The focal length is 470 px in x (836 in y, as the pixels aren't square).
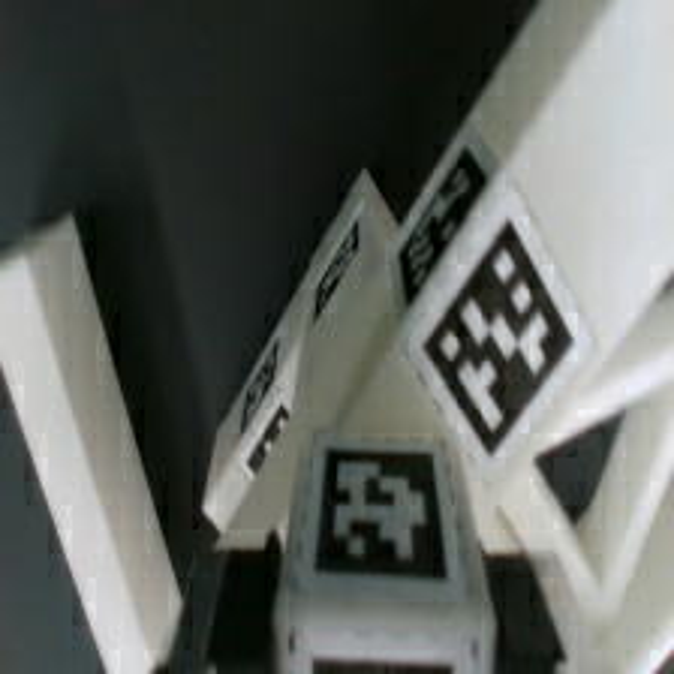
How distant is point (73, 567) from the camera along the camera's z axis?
0.623 ft

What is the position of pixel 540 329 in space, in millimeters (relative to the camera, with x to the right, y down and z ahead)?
(39, 0, 95)

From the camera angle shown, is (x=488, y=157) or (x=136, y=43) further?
(x=136, y=43)

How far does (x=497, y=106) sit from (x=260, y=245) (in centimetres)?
11.1

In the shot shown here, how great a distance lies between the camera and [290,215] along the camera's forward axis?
0.189 metres

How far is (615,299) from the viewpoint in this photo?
0.307ft

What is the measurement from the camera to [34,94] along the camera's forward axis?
181 millimetres

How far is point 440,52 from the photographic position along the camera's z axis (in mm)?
174

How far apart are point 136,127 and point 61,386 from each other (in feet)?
0.199

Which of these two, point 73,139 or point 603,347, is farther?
point 73,139

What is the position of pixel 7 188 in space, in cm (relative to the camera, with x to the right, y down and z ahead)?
(-13.3, -3.2, 18.9)

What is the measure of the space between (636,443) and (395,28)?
10.9cm

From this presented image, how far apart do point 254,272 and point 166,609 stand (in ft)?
0.328

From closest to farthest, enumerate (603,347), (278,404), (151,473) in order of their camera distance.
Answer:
(603,347) < (278,404) < (151,473)

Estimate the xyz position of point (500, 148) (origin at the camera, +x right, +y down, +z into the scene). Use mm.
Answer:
(31, -20, 94)

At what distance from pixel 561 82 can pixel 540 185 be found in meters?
0.011

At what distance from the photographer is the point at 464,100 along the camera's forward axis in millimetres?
178

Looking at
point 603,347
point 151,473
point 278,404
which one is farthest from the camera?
point 151,473

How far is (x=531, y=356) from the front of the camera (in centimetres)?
9.6

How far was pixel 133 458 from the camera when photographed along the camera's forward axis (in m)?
0.211

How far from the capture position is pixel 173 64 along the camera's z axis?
0.177 meters

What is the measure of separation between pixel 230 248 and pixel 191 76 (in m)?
0.039

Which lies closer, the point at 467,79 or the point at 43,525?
the point at 467,79
